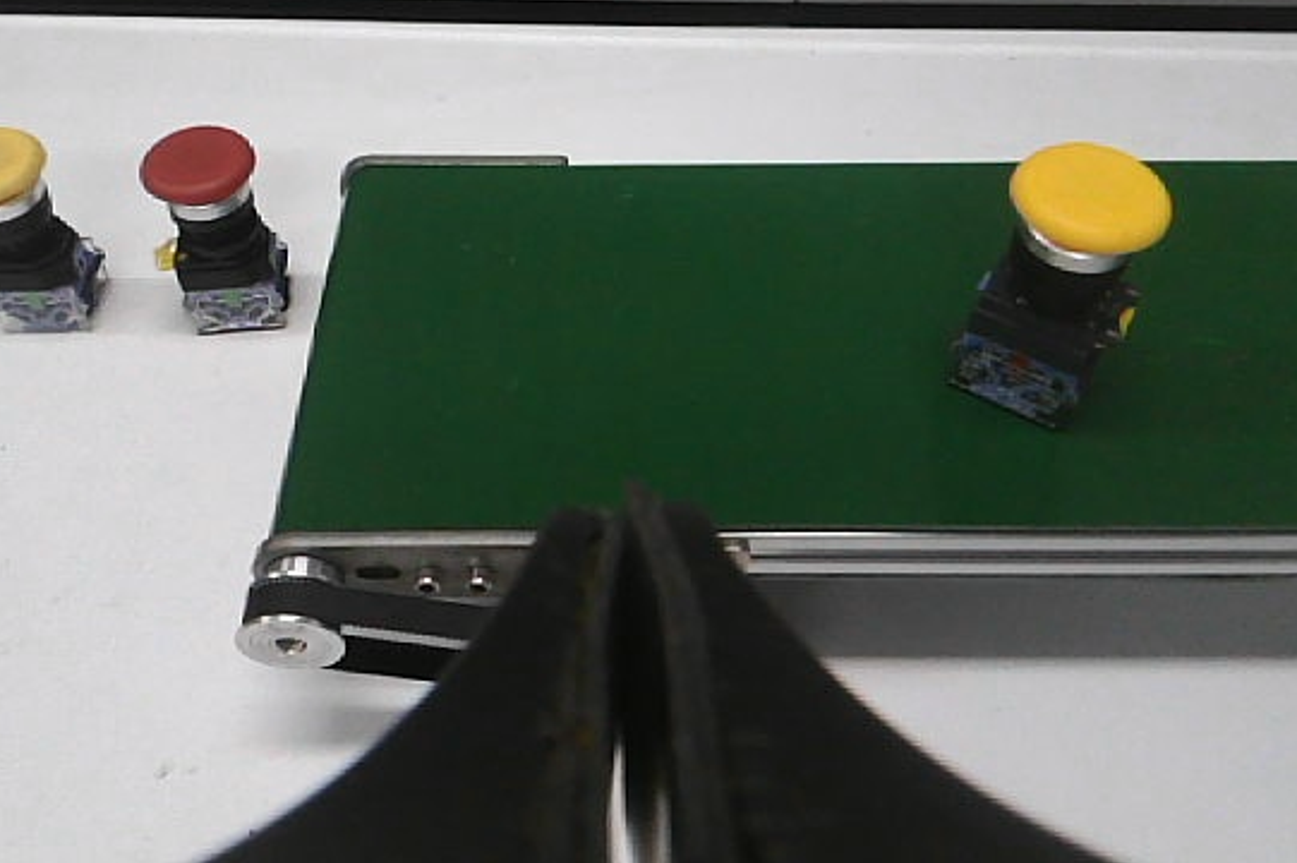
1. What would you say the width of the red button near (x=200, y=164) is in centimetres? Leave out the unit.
3.6
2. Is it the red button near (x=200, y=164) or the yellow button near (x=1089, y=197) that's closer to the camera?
yellow button
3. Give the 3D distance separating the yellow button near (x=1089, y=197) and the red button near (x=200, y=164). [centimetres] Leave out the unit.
28.4
